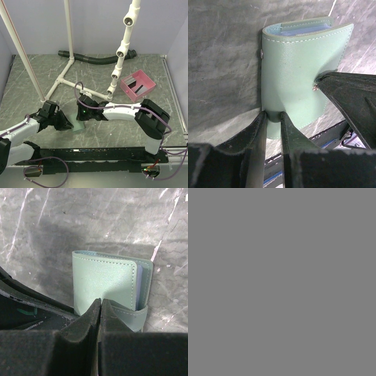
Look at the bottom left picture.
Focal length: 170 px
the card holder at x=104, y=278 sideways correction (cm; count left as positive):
-0.2
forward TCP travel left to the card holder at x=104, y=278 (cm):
1.5
